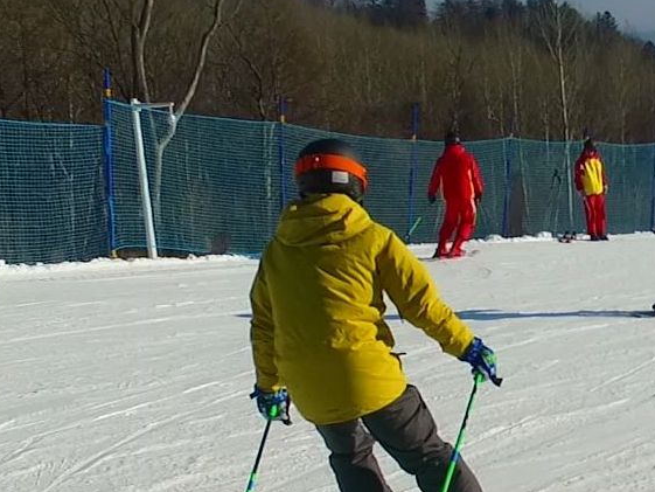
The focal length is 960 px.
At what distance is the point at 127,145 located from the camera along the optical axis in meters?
15.8

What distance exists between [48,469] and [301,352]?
247cm

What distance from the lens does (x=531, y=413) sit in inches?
223

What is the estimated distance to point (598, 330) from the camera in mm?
8306

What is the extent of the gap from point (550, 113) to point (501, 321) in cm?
4564

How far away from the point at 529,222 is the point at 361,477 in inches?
862

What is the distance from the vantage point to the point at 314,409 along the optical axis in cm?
313

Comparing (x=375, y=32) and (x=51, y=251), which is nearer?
(x=51, y=251)

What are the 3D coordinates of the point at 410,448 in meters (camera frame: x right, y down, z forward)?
(0.28, 0.68, 3.16)

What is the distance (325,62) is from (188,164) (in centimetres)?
2985

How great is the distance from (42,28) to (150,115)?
18824 mm

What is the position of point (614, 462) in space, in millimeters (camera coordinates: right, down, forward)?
(1443, 1084, 4665)

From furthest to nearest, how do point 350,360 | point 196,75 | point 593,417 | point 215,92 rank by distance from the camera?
point 215,92
point 196,75
point 593,417
point 350,360

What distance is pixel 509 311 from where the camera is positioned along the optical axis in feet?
31.2

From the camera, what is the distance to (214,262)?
1475 centimetres

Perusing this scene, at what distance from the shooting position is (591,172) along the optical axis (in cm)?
1824

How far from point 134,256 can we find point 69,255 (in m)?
1.13

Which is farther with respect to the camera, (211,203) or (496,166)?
(496,166)

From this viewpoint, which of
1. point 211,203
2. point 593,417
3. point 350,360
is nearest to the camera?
point 350,360

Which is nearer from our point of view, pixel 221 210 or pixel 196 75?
pixel 221 210

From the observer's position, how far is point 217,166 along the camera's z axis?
57.3ft

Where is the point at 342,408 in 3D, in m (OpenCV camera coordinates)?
(0.05, 0.53, 3.09)

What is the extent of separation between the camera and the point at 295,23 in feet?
147
